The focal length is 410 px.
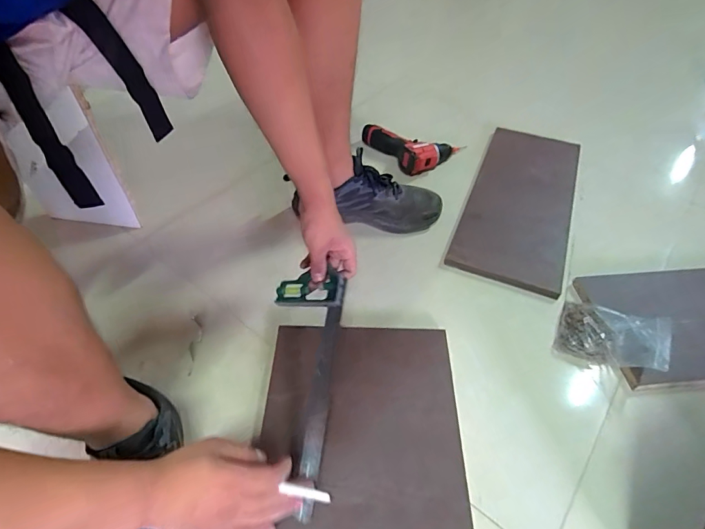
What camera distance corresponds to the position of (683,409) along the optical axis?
0.587m

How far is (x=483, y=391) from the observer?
0.606 m

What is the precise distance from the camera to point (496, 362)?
0.635m

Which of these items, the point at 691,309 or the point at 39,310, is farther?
the point at 691,309

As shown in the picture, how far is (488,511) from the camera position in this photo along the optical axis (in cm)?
50.1

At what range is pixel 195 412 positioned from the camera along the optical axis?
58.0 centimetres

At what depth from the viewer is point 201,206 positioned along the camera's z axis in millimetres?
890

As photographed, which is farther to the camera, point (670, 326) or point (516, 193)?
point (516, 193)

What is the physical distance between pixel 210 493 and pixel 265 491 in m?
0.053

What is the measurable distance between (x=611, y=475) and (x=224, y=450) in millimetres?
486

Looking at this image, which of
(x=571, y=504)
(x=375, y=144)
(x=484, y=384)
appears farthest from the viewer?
(x=375, y=144)

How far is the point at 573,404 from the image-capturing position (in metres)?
0.600

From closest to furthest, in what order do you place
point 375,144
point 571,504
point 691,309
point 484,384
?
point 571,504
point 484,384
point 691,309
point 375,144

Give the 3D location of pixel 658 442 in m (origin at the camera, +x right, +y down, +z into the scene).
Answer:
(0.412, 0.241, 0.559)

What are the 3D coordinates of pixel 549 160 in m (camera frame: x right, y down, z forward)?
(0.460, -0.244, 0.969)

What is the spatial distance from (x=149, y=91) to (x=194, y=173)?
15.93 inches

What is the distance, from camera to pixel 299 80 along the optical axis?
1.590 ft

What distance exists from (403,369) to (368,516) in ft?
0.635

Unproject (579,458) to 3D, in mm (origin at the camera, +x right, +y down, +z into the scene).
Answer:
(303, 259, 555)

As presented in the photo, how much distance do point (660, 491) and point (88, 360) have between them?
662mm

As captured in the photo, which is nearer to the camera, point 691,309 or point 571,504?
point 571,504

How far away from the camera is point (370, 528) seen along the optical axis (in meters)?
0.498

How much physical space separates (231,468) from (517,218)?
2.269 ft
